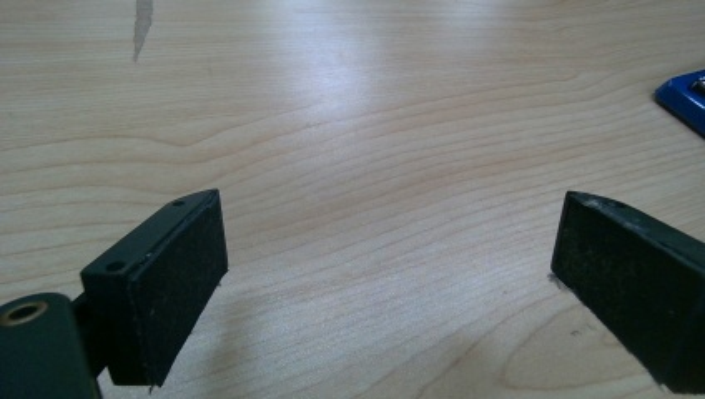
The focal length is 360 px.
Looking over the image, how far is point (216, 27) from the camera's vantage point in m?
0.203

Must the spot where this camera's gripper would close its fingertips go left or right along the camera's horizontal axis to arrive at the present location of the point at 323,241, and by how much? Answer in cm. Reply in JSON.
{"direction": "left", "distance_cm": 2.0}

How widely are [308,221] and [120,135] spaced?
8.8cm

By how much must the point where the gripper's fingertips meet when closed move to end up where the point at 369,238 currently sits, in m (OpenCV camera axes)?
(-0.004, 0.007, 0.016)

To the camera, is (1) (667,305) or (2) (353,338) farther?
(2) (353,338)

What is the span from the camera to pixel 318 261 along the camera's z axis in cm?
12.1

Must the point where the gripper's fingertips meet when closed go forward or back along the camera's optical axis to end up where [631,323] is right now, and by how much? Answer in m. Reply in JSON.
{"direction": "back", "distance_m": 0.043}

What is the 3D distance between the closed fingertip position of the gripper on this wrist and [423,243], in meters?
0.024

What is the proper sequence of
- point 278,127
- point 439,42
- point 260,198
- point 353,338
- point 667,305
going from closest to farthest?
point 667,305 → point 353,338 → point 260,198 → point 278,127 → point 439,42

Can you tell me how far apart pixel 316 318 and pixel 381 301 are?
0.83 inches

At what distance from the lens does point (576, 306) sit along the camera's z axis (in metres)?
0.119

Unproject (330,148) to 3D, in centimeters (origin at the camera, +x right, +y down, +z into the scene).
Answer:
(-0.9, -2.1, 15.4)

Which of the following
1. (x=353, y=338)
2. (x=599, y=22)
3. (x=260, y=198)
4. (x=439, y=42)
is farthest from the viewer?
(x=599, y=22)

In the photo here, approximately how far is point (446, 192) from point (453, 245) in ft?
0.082

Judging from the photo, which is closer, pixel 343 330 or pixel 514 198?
pixel 343 330

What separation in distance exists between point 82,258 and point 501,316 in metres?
0.135

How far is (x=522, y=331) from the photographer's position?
113 mm

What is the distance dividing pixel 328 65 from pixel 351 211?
0.096m

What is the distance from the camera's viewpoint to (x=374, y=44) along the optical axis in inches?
8.26

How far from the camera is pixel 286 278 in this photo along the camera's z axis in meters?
0.116

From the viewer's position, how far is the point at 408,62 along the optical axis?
0.201 m

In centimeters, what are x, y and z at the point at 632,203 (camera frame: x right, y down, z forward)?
(12.0, 0.2, 15.2)

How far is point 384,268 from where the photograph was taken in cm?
12.2

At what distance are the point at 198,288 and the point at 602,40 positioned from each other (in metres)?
0.291

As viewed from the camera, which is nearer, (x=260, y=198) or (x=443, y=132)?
(x=260, y=198)

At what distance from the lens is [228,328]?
0.105 meters

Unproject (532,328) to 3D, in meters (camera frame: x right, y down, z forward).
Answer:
(0.058, 0.041, 0.114)
